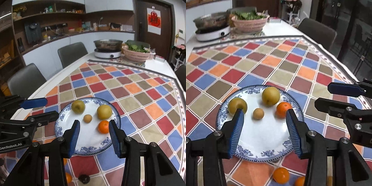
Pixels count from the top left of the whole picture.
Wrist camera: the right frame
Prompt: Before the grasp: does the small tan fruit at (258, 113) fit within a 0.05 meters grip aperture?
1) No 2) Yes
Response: 2

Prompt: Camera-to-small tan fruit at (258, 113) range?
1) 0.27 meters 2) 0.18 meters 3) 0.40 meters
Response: 1

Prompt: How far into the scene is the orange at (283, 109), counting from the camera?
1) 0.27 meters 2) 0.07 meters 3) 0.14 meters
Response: 1

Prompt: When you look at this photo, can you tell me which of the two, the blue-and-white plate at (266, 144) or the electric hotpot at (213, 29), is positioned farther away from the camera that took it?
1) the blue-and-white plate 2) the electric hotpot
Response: 2

